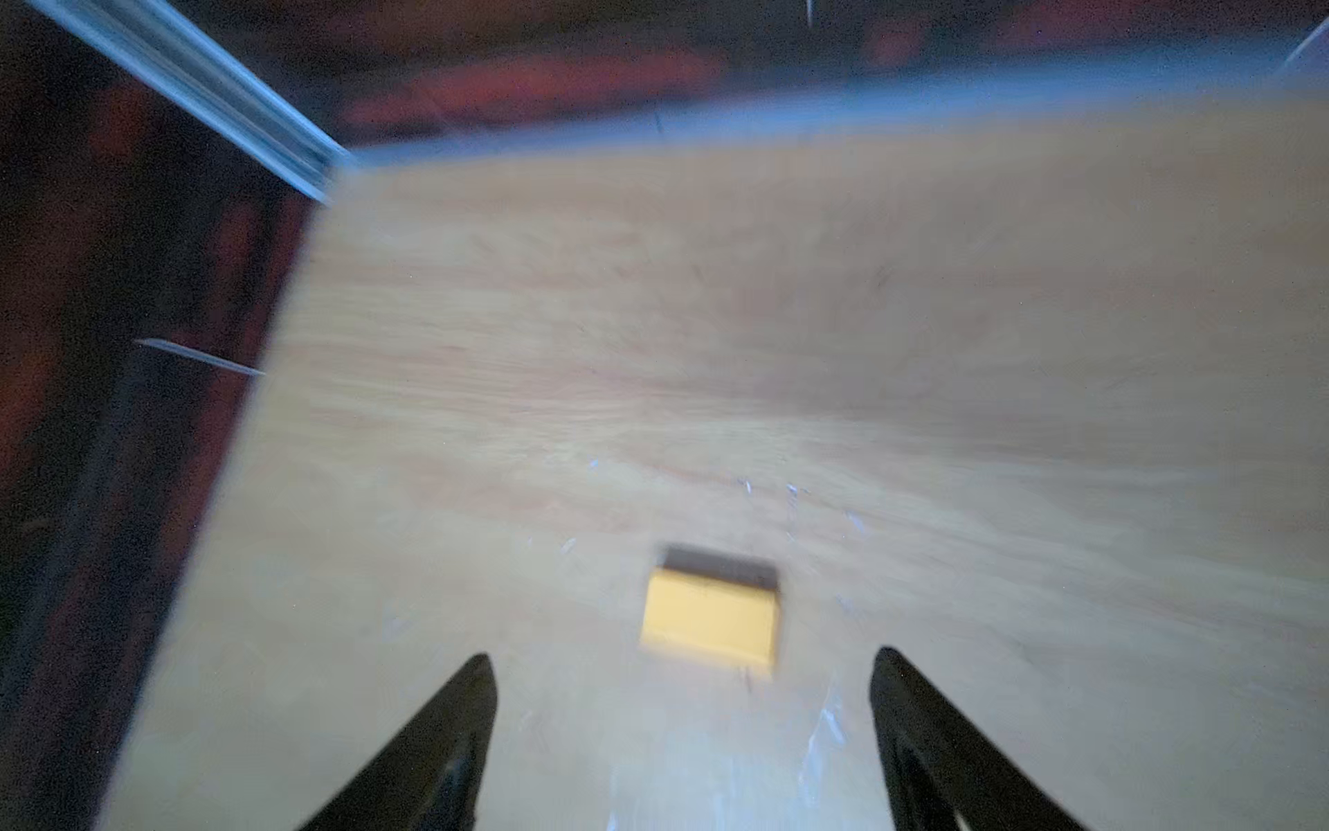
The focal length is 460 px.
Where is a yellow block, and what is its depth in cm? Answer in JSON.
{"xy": [713, 618], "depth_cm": 22.1}
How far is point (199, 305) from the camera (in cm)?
38.4
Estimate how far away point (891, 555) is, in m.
0.218
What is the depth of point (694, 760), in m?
0.219
